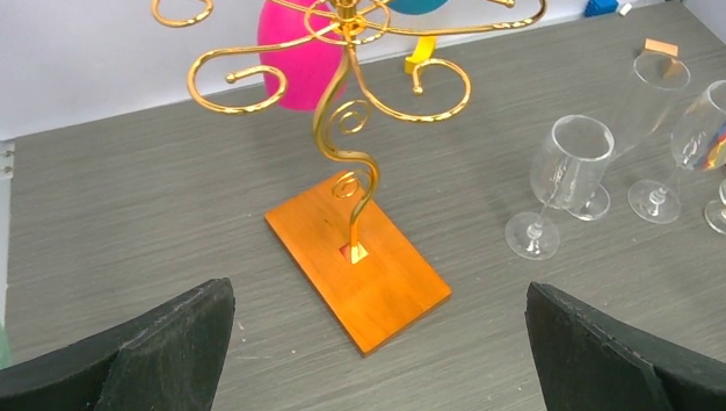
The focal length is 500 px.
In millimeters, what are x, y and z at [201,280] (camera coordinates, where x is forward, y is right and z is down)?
(582, -186, 87)

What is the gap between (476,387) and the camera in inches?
19.93

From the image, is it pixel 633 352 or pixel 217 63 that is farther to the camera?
pixel 217 63

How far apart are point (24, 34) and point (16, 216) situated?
220 millimetres

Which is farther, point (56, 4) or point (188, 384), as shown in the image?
point (56, 4)

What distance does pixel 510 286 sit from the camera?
57.1 centimetres

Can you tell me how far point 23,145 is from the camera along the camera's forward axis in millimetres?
707

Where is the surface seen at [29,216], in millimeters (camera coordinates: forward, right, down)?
(637, -413, 15)

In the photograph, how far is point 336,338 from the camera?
1.767 feet

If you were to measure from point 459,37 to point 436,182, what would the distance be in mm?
299

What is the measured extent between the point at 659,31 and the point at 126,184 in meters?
0.87

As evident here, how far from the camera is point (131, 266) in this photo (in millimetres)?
594

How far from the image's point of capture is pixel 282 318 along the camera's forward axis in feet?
1.82

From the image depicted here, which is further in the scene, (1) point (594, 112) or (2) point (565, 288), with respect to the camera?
(1) point (594, 112)

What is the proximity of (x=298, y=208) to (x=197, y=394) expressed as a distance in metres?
0.50

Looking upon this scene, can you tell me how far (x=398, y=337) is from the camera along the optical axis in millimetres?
539

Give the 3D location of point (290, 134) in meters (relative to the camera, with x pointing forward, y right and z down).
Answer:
(0.711, -0.100, -0.099)

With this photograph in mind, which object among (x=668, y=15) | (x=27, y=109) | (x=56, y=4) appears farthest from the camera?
(x=668, y=15)

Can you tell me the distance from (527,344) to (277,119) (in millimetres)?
451

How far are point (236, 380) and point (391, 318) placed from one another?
17.3 centimetres

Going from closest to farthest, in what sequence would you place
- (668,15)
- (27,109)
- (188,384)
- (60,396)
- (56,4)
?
(60,396), (188,384), (56,4), (27,109), (668,15)

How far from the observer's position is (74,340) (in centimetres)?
54.4

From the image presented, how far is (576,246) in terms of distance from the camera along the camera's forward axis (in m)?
0.60
